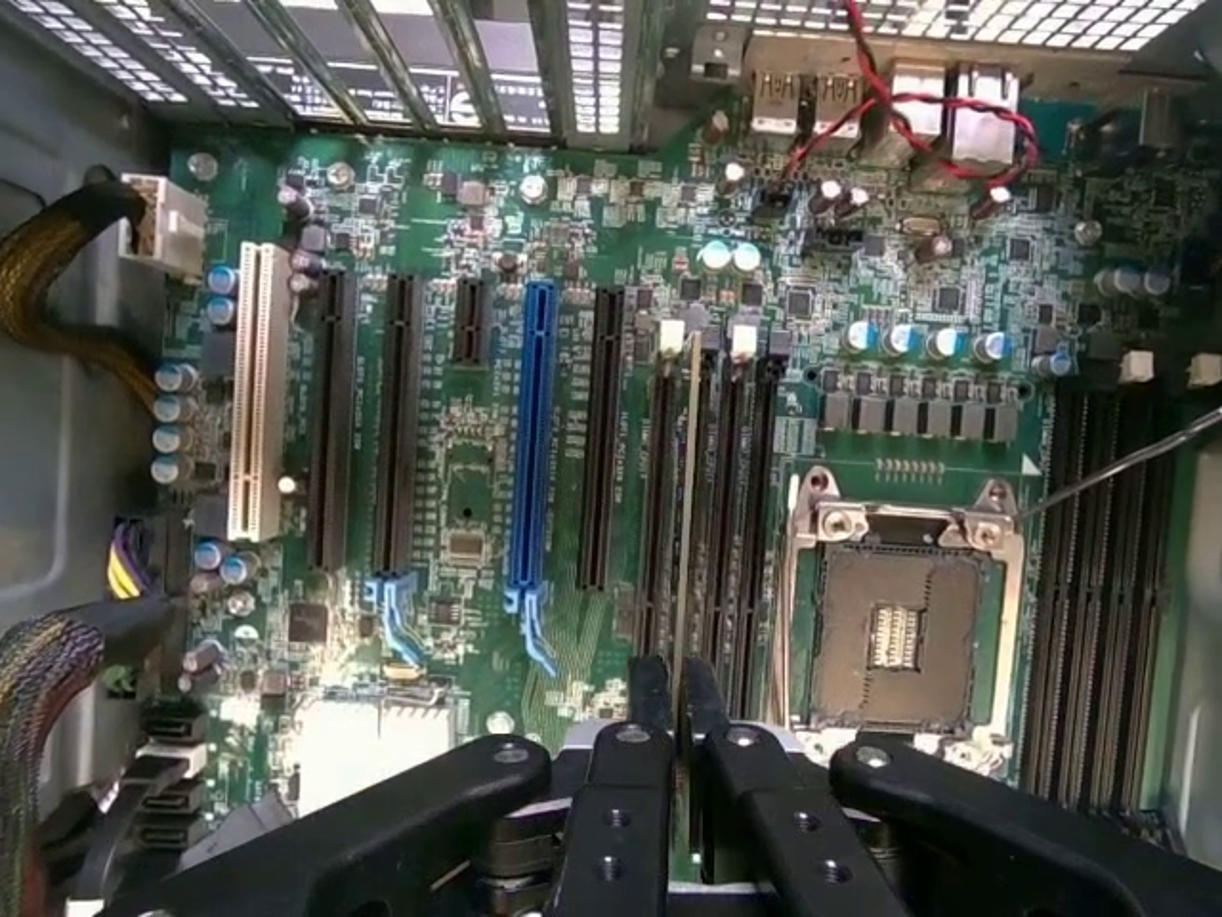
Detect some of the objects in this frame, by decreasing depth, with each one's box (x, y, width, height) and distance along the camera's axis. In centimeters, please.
1. black expansion slot: [1020, 384, 150, 432], 23.3 cm
2. black memory slot: [703, 361, 45, 321], 23.0 cm
3. green motherboard: [172, 103, 1040, 711], 22.8 cm
4. black expansion slot: [634, 359, 46, 296], 22.7 cm
5. black memory slot: [687, 342, 33, 304], 22.7 cm
6. black expansion slot: [577, 287, 47, 303], 22.3 cm
7. blue expansion slot: [506, 281, 53, 395], 22.1 cm
8. black expansion slot: [451, 277, 38, 90], 21.7 cm
9. black expansion slot: [727, 332, 62, 386], 21.6 cm
10. black expansion slot: [372, 275, 52, 300], 21.6 cm
11. black expansion slot: [306, 269, 51, 302], 21.5 cm
12. white expansion slot: [227, 243, 65, 298], 21.0 cm

